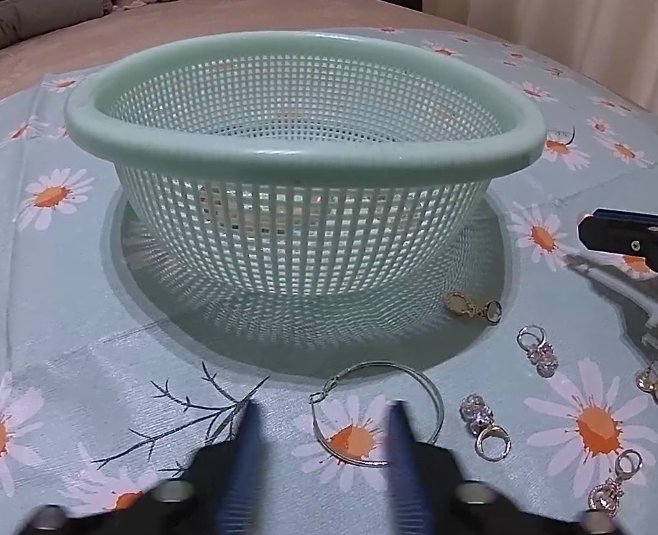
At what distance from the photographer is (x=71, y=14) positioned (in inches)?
34.21

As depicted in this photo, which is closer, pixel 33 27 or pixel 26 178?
pixel 26 178

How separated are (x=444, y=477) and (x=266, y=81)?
9.84 inches

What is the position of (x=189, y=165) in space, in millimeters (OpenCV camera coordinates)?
(-34, -25, 97)

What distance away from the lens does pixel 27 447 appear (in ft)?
0.375

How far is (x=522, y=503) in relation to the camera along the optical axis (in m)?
0.114

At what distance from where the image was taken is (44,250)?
181mm

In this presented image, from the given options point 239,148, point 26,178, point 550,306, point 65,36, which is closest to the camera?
point 239,148

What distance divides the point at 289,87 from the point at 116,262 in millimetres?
160

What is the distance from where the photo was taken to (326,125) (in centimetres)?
27.4

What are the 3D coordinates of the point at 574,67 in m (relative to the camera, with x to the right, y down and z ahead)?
(0.758, -0.640, 1.045)

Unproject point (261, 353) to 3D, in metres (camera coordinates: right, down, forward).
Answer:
(-0.026, 0.032, 0.156)

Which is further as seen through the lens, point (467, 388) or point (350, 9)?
point (350, 9)

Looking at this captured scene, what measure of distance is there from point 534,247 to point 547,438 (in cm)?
12.1

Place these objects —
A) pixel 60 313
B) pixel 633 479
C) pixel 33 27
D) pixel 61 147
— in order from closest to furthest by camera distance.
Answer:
pixel 633 479 → pixel 60 313 → pixel 61 147 → pixel 33 27

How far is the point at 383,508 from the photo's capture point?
112 millimetres

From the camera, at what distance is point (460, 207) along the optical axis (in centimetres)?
13.2

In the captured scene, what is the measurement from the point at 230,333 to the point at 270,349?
1.7 cm

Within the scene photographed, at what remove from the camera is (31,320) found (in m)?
0.153

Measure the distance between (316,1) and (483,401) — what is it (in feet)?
3.250

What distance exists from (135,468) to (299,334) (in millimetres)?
80

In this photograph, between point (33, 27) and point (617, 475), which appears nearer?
point (617, 475)

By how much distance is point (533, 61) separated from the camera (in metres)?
0.595
